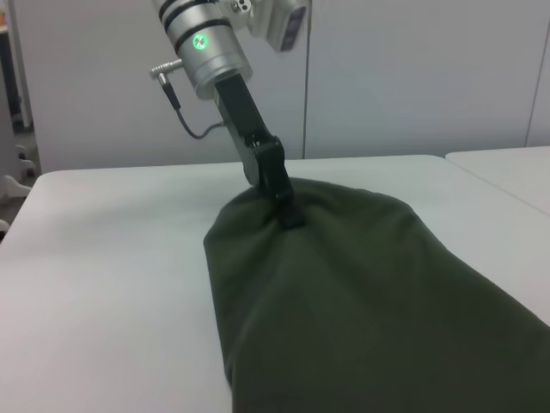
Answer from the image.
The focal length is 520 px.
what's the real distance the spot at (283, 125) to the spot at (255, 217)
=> approximately 0.317 m
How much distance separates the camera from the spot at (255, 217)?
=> approximately 0.548 m
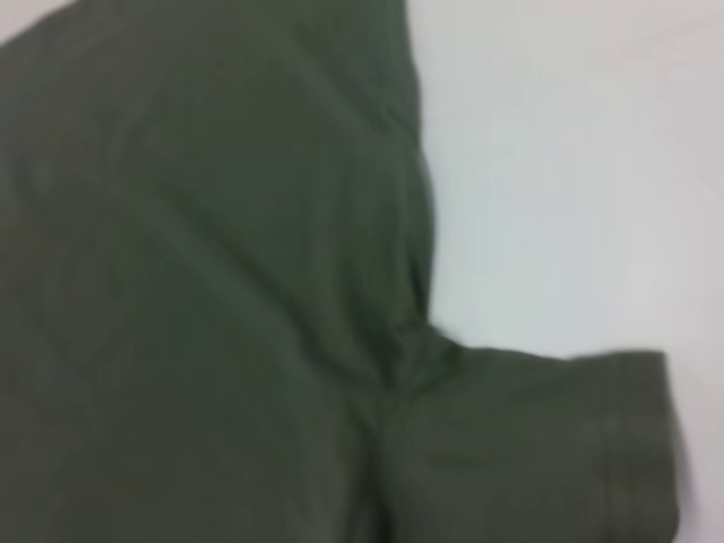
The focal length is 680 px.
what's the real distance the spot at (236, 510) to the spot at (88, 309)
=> approximately 0.181 m
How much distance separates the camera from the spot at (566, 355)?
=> approximately 0.277 m
